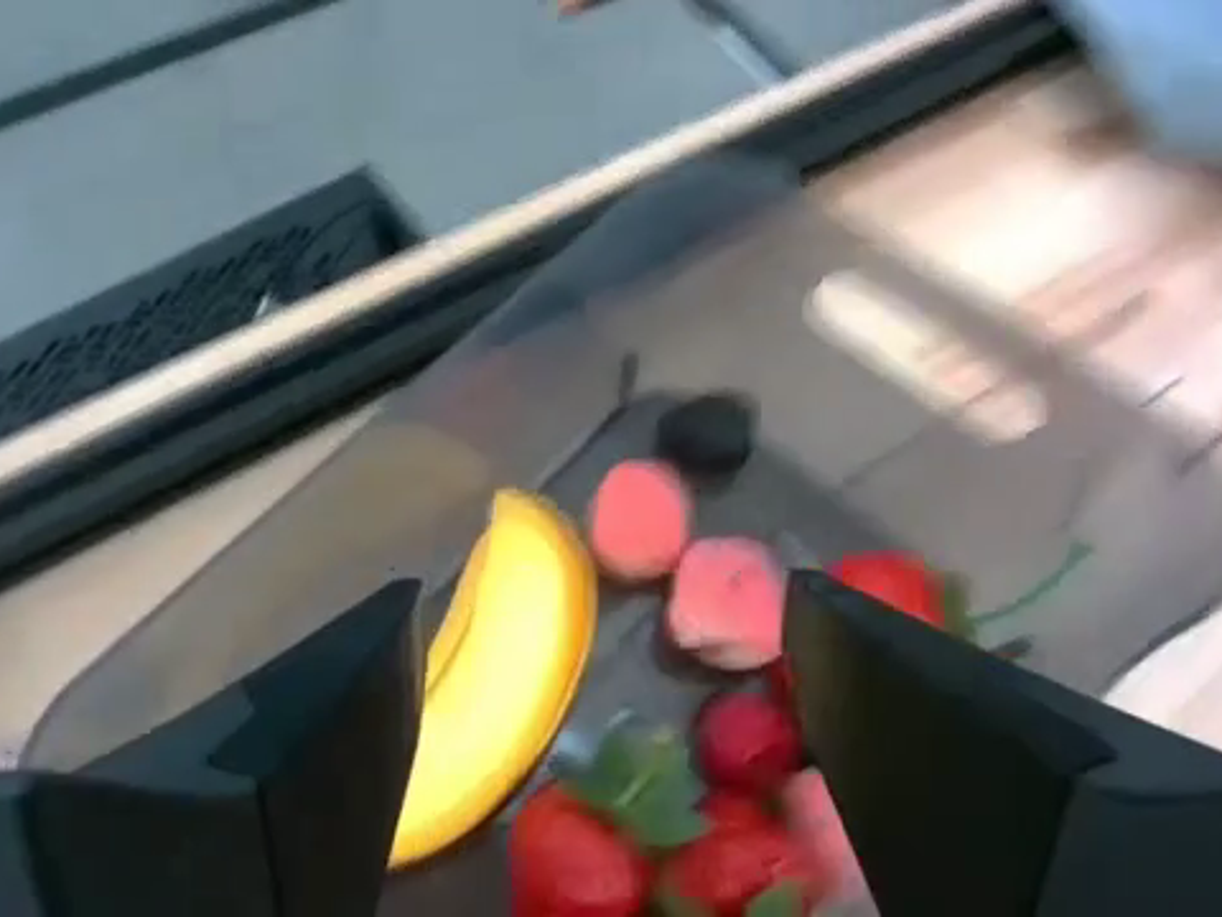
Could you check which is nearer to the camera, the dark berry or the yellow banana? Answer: The yellow banana.
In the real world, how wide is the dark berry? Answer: Roughly 2.8 cm.
